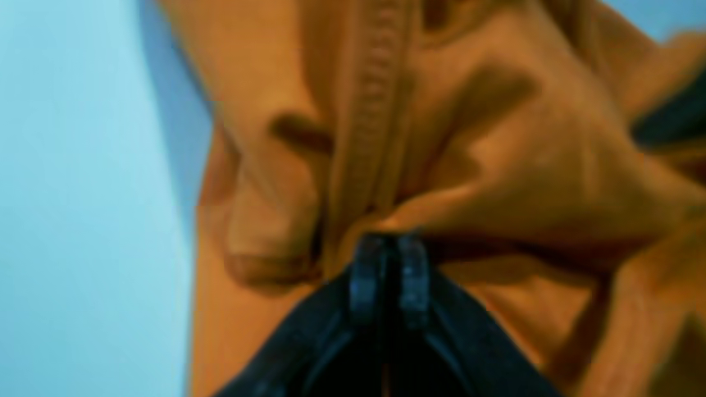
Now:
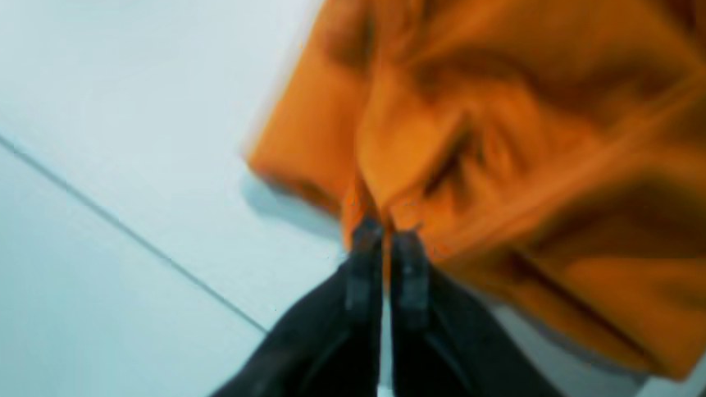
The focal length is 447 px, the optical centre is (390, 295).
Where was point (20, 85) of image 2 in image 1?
out of view
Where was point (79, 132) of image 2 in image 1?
out of view
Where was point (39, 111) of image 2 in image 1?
out of view
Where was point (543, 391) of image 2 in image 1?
on the gripper
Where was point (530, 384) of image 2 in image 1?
on the gripper
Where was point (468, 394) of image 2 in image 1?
on the gripper
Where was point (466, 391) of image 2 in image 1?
on the gripper
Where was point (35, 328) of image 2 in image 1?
out of view
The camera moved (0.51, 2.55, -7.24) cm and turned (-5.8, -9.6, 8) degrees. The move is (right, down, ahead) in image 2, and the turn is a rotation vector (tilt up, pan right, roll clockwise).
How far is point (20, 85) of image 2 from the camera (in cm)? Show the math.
In image 1: out of view, so can't triangulate
Depth ~ 15.0 cm
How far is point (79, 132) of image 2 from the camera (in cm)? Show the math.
In image 1: out of view, so can't triangulate
Depth ~ 15.4 cm
